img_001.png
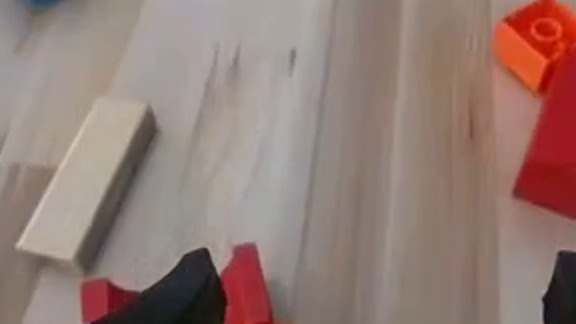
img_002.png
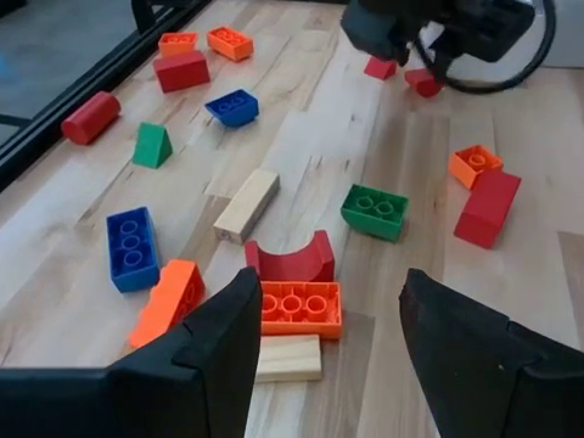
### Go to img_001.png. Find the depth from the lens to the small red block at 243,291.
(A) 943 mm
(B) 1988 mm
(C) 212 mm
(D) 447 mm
C

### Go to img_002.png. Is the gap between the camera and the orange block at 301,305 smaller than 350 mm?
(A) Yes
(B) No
A

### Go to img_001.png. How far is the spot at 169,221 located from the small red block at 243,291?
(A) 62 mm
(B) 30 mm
A

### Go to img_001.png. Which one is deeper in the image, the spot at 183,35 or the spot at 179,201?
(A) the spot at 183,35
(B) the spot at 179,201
A

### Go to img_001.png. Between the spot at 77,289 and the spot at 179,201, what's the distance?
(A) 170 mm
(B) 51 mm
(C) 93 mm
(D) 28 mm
B

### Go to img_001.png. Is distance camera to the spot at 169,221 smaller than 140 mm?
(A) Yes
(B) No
B

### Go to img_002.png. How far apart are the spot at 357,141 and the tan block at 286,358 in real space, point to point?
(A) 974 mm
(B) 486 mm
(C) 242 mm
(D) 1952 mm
C

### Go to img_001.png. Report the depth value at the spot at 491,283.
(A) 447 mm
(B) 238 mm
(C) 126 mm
B

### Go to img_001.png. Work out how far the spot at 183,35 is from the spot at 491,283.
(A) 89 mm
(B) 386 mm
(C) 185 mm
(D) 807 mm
C

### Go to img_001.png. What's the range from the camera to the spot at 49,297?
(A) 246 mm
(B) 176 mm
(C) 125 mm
A

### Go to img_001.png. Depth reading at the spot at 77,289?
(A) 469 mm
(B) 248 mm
B

